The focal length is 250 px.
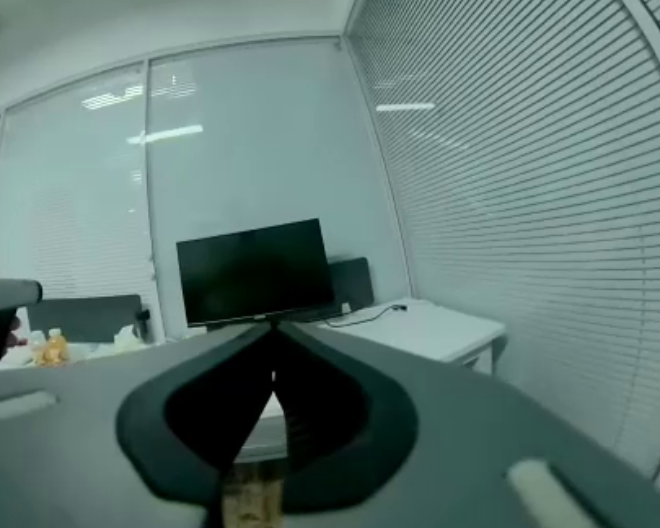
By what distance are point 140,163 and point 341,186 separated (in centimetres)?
99.7

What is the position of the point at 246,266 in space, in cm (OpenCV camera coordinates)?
(-31.8, 1.7, 92.4)

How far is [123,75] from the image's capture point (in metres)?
0.79

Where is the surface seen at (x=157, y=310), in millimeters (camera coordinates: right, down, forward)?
(-767, 247, 970)

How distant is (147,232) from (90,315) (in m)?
0.51

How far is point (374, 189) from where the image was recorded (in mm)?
1201

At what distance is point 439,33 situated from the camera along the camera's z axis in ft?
1.97

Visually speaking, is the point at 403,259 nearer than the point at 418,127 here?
No

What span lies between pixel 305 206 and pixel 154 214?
0.72 meters

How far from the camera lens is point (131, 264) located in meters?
0.93

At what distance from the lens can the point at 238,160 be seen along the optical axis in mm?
1018

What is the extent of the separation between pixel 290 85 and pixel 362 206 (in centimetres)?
73.9

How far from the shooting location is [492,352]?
0.74m

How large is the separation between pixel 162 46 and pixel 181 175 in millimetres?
815

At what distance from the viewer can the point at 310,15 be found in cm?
101.2

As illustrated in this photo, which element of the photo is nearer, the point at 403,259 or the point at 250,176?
the point at 250,176

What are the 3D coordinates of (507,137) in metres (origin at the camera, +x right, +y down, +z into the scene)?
(0.517, -0.321, 0.580)

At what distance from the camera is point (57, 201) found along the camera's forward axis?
77.4 cm

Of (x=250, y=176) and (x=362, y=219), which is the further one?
(x=362, y=219)

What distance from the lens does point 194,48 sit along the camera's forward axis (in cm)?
86.5

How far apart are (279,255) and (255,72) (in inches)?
38.54
